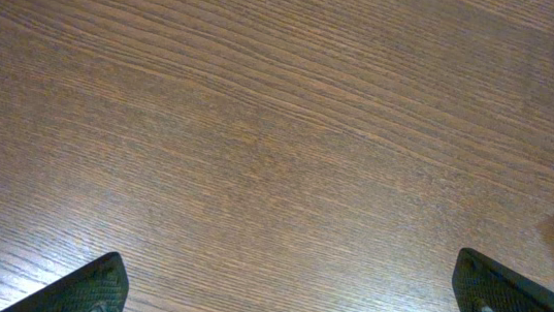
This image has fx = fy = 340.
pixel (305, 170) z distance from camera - 22.0 centimeters
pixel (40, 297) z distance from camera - 7.0 centimeters
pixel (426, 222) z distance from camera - 22.2 centimeters
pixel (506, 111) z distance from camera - 21.3 centimeters
